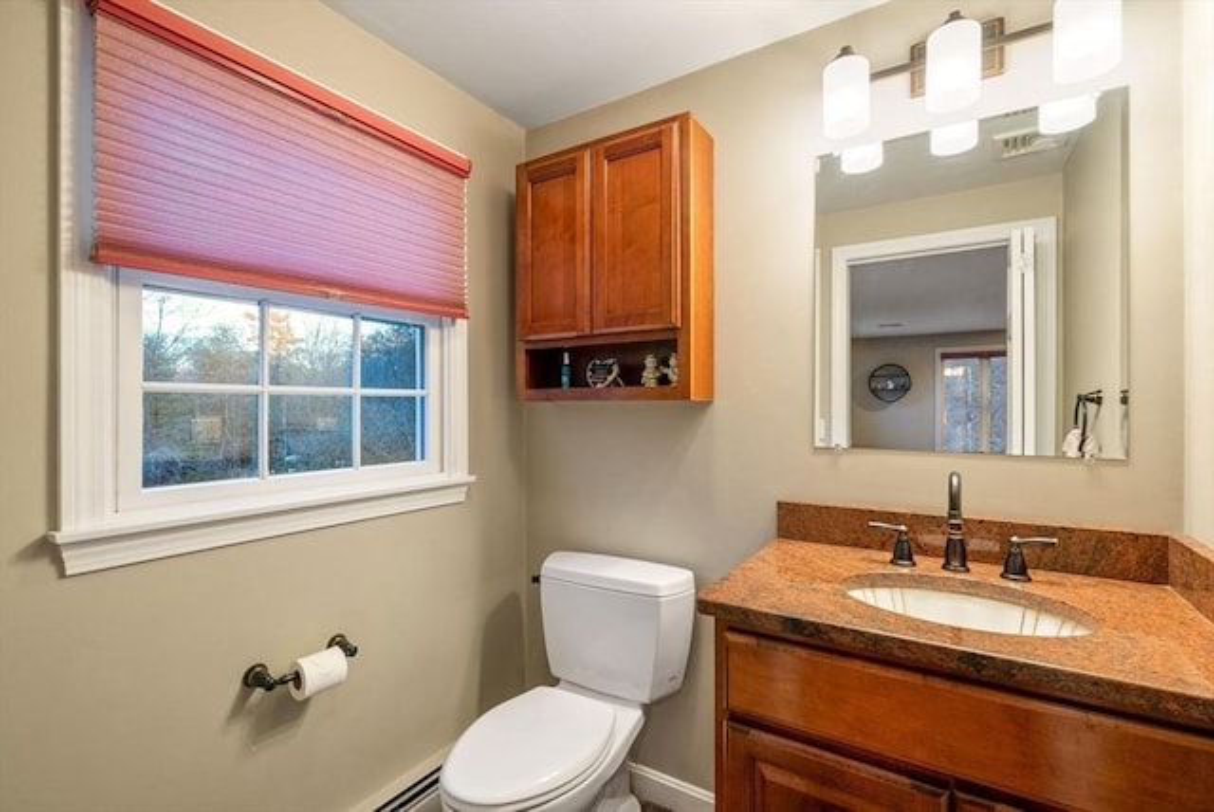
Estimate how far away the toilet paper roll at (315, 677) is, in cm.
135.2
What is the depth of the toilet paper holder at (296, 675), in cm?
131.7
